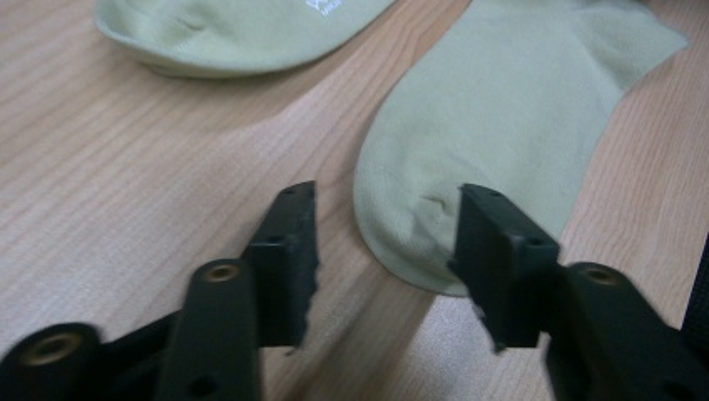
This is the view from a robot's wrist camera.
camera range to the spot at pixel [341, 101] ... 13 cm
real distance the spot at pixel [166, 253] to the spot at pixel [341, 101] ... 7 cm
the spot at pixel [166, 253] depth (from camera) ... 10 cm
camera depth of the spot at pixel [432, 223] ... 10 cm
